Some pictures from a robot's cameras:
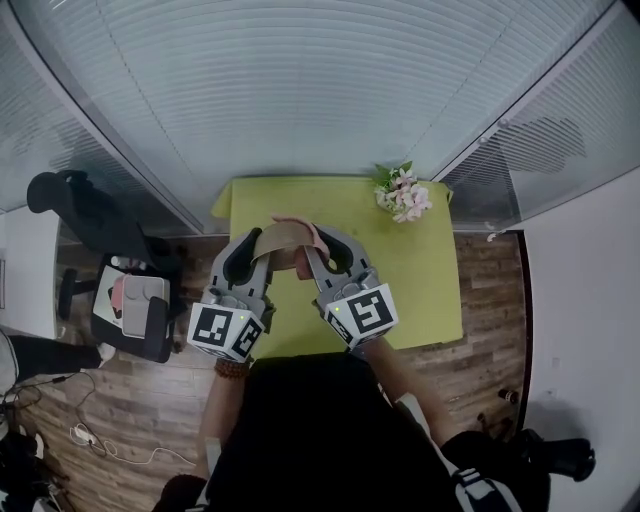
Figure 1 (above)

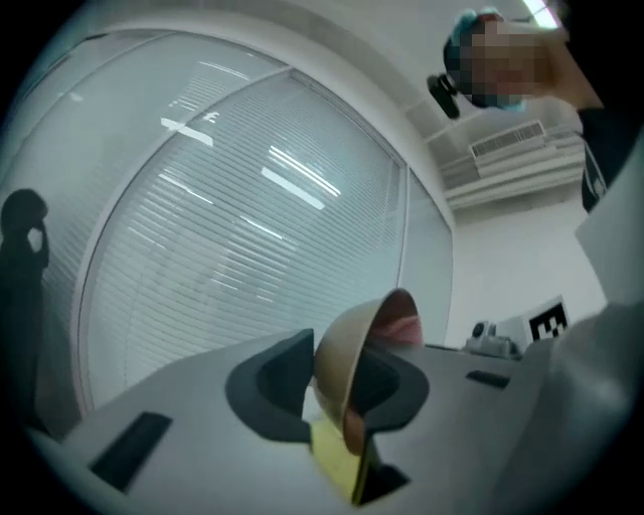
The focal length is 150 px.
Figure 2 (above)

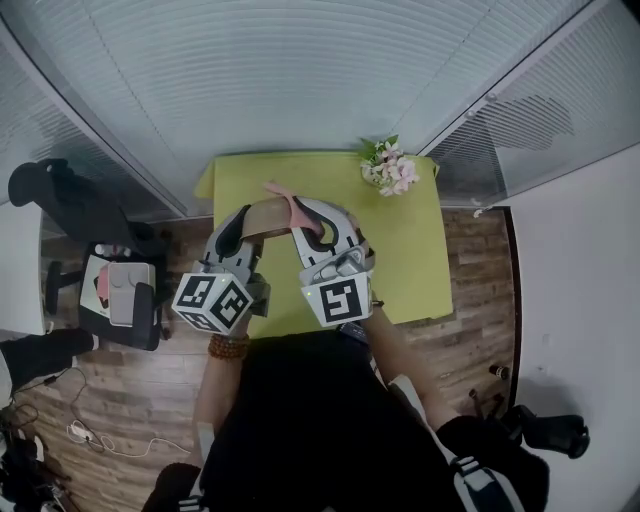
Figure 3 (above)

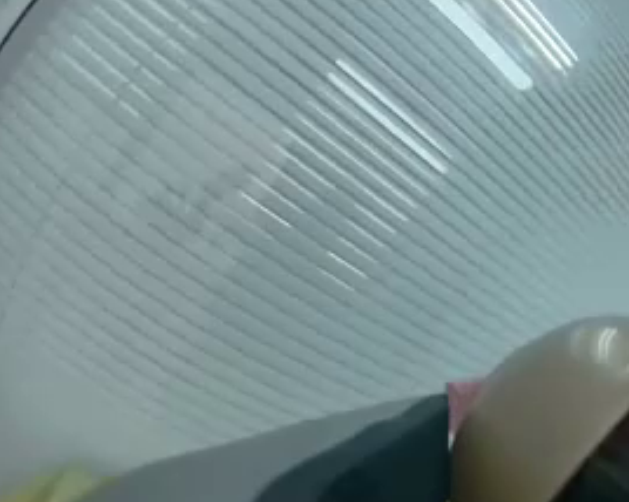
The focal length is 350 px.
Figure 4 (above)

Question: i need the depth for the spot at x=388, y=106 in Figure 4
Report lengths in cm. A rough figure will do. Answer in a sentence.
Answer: The camera is separated from the spot at x=388, y=106 in Figure 4 by 40 cm.

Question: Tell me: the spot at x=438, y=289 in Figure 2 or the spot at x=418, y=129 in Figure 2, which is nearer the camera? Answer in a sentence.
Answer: Between the spot at x=438, y=289 in Figure 2 and the spot at x=418, y=129 in Figure 2, the one more in the foreground is the spot at x=438, y=289 in Figure 2.

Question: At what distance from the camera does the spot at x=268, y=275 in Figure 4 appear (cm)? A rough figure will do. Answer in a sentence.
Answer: The depth of the spot at x=268, y=275 in Figure 4 is 42 cm.

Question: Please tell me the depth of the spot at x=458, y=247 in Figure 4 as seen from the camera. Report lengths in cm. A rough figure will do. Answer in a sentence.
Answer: The distance from the camera to the spot at x=458, y=247 in Figure 4 is 43 cm.

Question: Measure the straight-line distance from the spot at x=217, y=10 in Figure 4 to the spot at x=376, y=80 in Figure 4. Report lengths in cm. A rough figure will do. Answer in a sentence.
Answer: The distance separating the spot at x=217, y=10 in Figure 4 and the spot at x=376, y=80 in Figure 4 is roughly 20 cm.

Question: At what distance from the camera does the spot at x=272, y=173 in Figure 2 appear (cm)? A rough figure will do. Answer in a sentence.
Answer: From where the picture was taken, the spot at x=272, y=173 in Figure 2 is about 44 cm away.

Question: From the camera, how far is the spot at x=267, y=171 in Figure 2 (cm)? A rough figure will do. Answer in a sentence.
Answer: The range from the camera to the spot at x=267, y=171 in Figure 2 is 43 cm.

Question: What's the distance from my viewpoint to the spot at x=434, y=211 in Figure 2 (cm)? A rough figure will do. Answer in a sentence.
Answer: Looking through the camera, the spot at x=434, y=211 in Figure 2 is about 118 cm away.

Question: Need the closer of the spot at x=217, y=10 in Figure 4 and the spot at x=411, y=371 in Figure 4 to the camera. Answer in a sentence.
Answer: Of the spot at x=217, y=10 in Figure 4 and the spot at x=411, y=371 in Figure 4, the camera is closer to the spot at x=217, y=10 in Figure 4.

